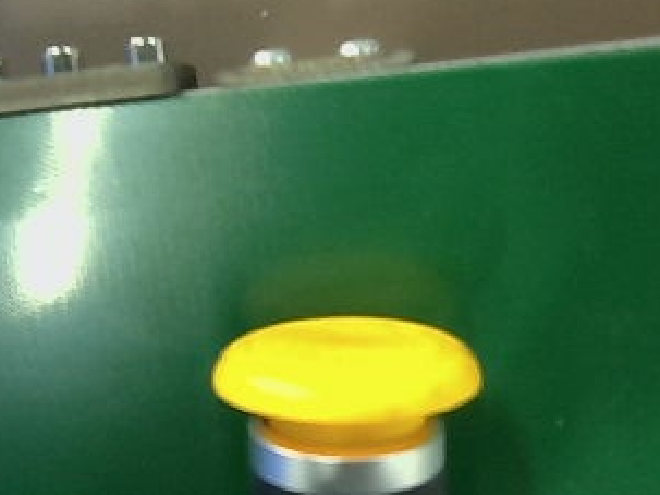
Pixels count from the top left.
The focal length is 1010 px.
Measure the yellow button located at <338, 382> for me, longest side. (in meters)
I'd guess 0.039 m.
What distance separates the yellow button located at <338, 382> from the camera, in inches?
Looks like 5.5 in.
